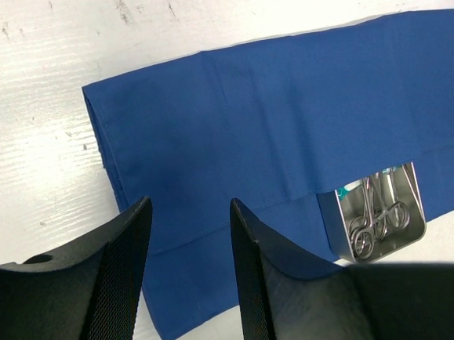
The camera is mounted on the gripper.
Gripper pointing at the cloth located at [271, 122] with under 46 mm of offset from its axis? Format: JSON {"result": false}
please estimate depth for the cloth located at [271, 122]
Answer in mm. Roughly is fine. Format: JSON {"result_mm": 273}
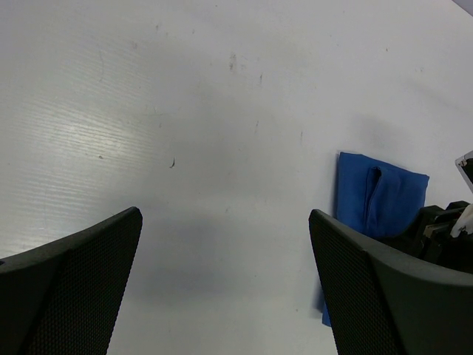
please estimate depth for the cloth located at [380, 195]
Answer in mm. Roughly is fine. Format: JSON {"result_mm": 367}
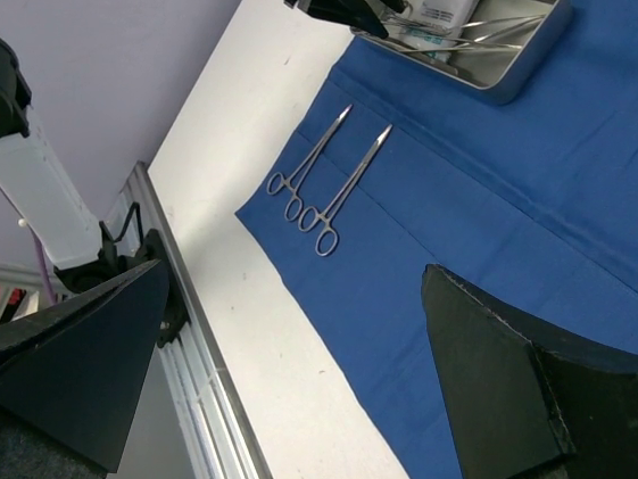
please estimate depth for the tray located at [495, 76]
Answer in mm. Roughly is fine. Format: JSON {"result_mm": 358}
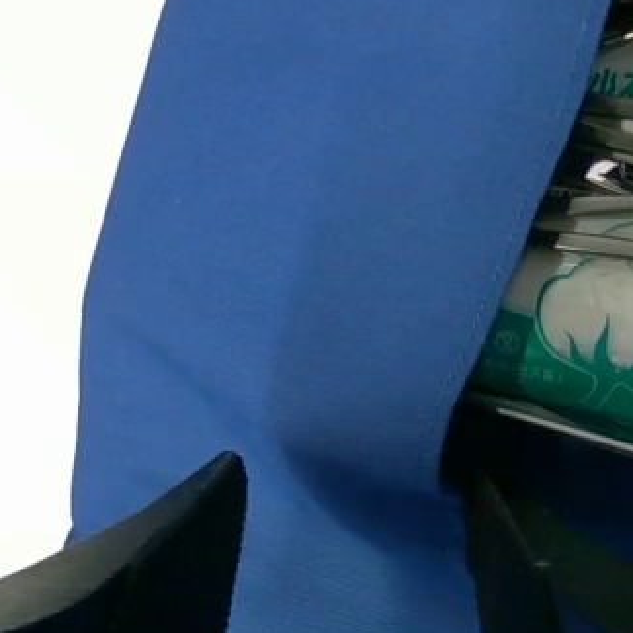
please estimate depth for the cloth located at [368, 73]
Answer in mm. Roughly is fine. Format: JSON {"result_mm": 154}
